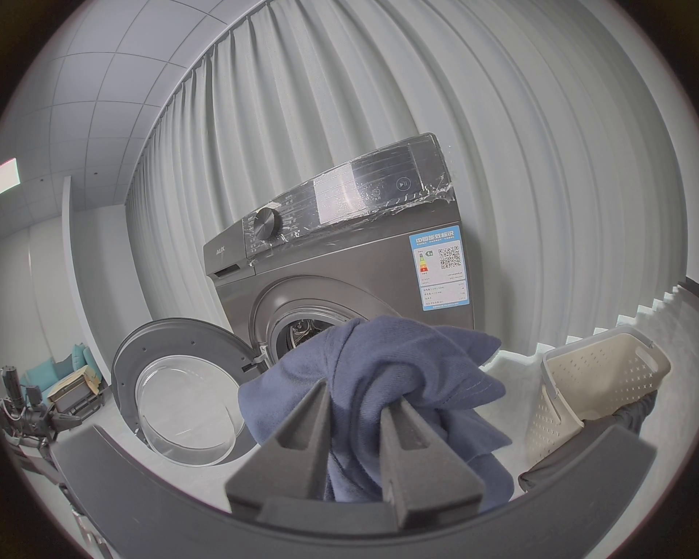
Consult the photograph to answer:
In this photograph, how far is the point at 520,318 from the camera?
683 millimetres

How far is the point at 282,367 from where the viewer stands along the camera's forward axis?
0.102 metres

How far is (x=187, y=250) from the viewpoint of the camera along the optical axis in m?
1.342

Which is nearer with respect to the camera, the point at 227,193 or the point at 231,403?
the point at 231,403

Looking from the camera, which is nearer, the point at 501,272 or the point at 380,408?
the point at 380,408

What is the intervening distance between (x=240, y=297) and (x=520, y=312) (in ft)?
3.555

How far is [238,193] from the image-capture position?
38.65 inches

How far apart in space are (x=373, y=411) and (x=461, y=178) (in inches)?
32.07

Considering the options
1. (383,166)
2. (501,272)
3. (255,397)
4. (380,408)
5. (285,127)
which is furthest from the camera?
(285,127)

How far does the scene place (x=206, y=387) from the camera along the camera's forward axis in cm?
35.9

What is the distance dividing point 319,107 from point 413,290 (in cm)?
102.2

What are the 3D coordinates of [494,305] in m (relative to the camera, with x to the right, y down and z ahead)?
(0.623, 0.116, 0.698)

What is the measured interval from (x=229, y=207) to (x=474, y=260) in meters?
1.407

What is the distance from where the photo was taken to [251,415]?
0.098 m

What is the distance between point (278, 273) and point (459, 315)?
31.8 cm

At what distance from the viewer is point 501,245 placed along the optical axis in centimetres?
68.1

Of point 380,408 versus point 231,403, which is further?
point 231,403

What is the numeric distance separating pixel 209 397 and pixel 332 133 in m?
1.088

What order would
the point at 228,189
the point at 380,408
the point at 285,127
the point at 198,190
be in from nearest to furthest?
the point at 380,408 → the point at 285,127 → the point at 228,189 → the point at 198,190

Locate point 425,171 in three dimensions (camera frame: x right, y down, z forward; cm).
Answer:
(9.3, -13.5, 20.9)

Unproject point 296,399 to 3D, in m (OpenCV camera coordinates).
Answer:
(-0.029, 0.064, 0.089)

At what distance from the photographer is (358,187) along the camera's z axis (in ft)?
0.815

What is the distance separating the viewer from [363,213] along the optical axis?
249mm
